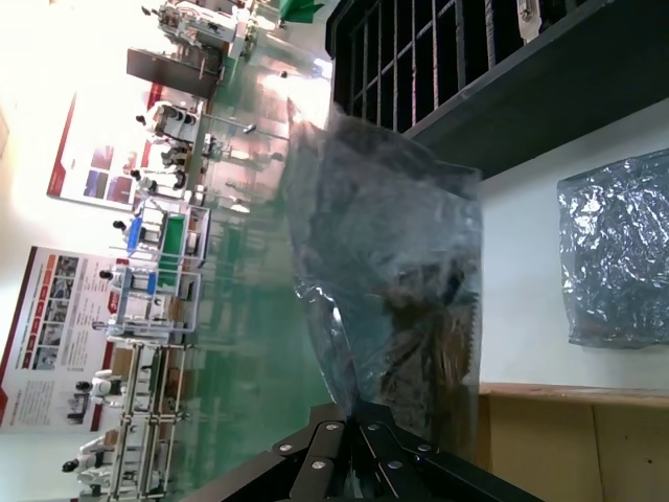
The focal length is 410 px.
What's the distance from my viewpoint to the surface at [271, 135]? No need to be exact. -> Approximately 15 feet.
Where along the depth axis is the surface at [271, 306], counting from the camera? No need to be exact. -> Approximately 13 feet.
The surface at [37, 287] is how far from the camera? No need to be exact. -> Approximately 20 feet.
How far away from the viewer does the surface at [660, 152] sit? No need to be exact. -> Approximately 1 foot.
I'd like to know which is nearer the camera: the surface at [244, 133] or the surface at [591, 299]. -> The surface at [591, 299].
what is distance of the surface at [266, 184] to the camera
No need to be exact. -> Approximately 15 feet.
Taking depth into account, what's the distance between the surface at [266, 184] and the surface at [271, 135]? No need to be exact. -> Approximately 2 feet.
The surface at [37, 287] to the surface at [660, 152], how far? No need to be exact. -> Approximately 25 feet.
